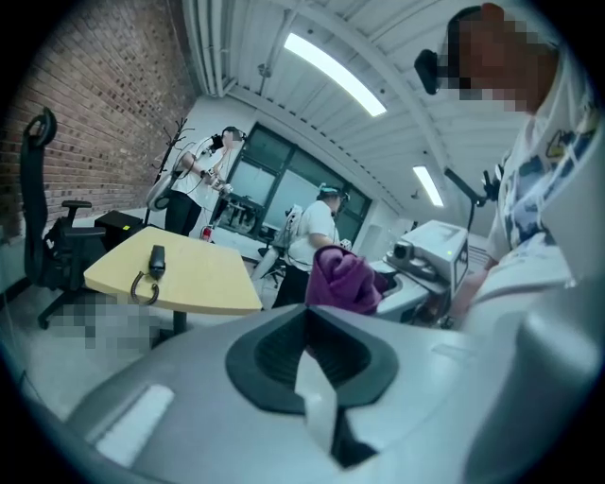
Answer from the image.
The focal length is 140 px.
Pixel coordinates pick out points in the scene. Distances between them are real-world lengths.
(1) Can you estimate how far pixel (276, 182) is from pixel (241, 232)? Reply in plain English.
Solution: Measured in 3D, the distance from pixel (241, 232) to pixel (276, 182) is 121 centimetres.
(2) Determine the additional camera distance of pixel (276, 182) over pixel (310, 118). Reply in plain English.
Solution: Relative to pixel (310, 118), pixel (276, 182) is further back by 61 centimetres.
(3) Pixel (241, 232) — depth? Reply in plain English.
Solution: Looking through the camera, pixel (241, 232) is about 269 centimetres away.
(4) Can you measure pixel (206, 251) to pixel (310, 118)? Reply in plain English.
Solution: The distance from pixel (206, 251) to pixel (310, 118) is 265 centimetres.
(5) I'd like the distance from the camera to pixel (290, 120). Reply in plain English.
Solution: The camera depth at pixel (290, 120) is 214 centimetres.
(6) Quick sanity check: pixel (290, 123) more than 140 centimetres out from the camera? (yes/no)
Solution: Yes.
